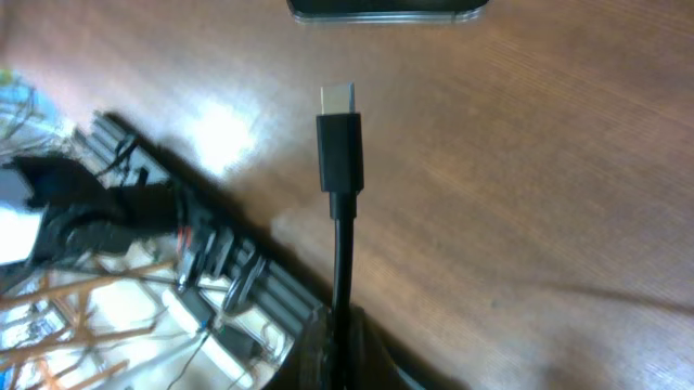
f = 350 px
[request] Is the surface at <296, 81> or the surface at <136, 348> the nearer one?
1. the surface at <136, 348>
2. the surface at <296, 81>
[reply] 2
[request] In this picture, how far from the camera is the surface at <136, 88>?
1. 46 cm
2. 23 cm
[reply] 1
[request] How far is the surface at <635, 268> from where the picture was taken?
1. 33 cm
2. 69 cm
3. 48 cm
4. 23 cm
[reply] 4
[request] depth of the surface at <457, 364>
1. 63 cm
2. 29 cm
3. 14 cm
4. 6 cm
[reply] 2
